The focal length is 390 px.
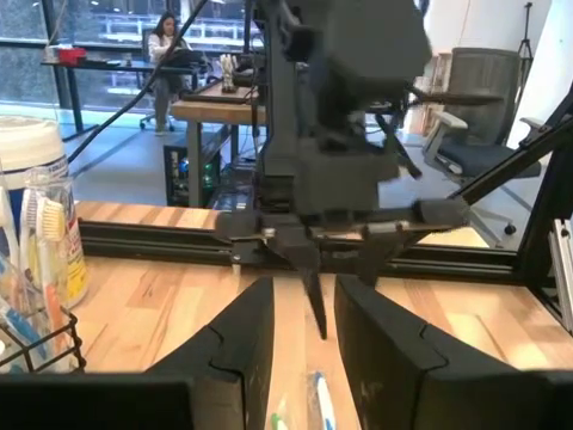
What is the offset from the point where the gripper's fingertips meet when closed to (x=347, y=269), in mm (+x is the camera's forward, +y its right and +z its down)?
(448, 82, 58)

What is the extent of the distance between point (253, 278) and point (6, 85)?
5.092 m

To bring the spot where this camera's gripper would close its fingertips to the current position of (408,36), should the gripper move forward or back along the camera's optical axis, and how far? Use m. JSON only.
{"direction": "forward", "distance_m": 0.109}

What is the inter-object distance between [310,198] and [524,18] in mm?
4468

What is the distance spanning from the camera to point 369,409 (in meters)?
0.080

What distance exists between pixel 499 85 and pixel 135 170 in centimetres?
274.4

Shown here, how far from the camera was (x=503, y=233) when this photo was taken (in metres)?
2.524

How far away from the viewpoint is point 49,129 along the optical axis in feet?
1.284

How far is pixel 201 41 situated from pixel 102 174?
1.624m

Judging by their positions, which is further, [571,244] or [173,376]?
[571,244]

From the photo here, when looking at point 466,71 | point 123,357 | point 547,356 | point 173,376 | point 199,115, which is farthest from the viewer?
point 466,71

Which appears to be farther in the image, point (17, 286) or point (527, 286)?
point (527, 286)

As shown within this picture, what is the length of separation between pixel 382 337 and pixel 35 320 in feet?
0.963

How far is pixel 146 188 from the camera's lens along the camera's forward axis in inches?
112.19

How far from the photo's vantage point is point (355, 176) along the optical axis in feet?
0.766

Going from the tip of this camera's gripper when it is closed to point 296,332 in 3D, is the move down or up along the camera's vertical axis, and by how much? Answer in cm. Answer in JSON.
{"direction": "down", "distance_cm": 11.4}

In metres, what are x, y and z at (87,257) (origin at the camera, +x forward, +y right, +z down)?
(0.552, -0.291, 0.062)

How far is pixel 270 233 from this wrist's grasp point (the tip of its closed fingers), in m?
0.175

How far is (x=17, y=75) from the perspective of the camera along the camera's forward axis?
4.198 metres

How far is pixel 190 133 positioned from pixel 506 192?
2647mm

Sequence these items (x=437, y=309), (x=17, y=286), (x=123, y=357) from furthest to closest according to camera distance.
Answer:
(x=437, y=309)
(x=123, y=357)
(x=17, y=286)

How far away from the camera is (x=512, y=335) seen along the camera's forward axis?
462 millimetres

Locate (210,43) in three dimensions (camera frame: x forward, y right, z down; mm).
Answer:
(3675, -727, -1638)

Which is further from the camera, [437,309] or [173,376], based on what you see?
[437,309]

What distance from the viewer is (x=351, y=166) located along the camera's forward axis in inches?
9.11

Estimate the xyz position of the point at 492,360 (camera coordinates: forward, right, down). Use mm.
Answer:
(63, 33, 23)

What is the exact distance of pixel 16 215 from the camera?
1.184ft
